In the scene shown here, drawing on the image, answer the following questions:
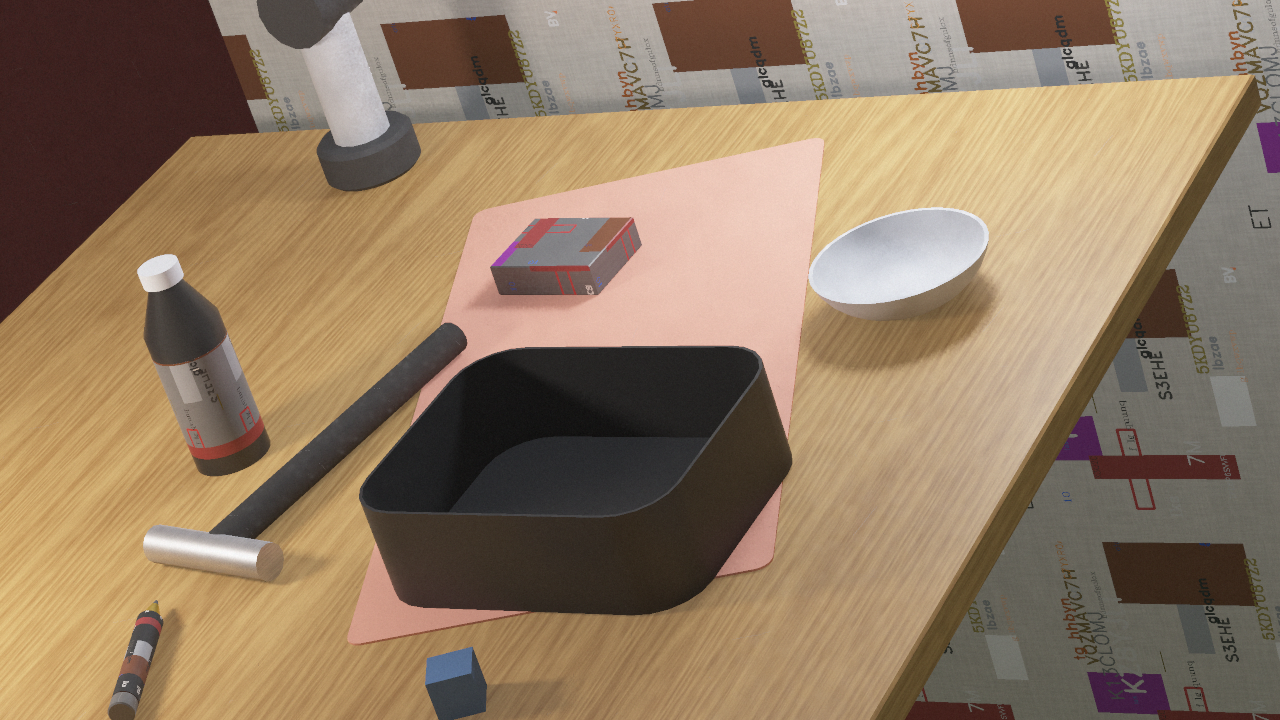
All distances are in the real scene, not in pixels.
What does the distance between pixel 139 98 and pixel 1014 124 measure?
2.79 metres

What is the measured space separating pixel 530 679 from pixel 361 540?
25.6 cm

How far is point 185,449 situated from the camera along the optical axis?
259.9 cm

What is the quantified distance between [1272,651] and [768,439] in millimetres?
918

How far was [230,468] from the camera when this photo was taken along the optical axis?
2.54 metres

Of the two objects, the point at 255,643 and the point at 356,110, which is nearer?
the point at 255,643

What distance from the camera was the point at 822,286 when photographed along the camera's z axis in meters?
2.48

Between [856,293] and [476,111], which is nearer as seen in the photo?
[856,293]

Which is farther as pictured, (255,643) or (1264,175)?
(1264,175)

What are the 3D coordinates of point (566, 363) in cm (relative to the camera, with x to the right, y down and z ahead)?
(-5.0, 0.2, 240.1)

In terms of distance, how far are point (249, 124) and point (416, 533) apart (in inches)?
126.96

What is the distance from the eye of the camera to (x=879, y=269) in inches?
98.85

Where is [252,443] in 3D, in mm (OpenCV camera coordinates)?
(-280, 60, 2544)

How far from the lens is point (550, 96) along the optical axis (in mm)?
3055

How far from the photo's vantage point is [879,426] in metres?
2.34

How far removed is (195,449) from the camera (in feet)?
8.34

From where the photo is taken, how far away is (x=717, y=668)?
214.4 centimetres

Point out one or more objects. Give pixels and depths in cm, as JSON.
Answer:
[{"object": "hammer", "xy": [300, 473], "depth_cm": 246.7}, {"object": "box", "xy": [566, 256], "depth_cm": 263.0}]
